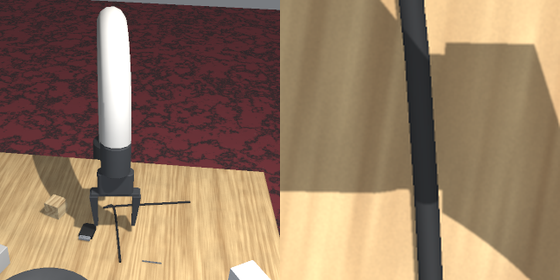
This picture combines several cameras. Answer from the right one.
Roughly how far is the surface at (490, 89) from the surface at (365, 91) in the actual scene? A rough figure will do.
Just about 25 millimeters.

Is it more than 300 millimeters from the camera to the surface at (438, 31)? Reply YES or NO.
NO

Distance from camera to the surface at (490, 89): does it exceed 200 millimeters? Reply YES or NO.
NO

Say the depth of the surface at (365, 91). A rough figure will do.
Depth: 149 millimeters.

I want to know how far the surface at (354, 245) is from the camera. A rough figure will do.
I'd say 155 millimeters.

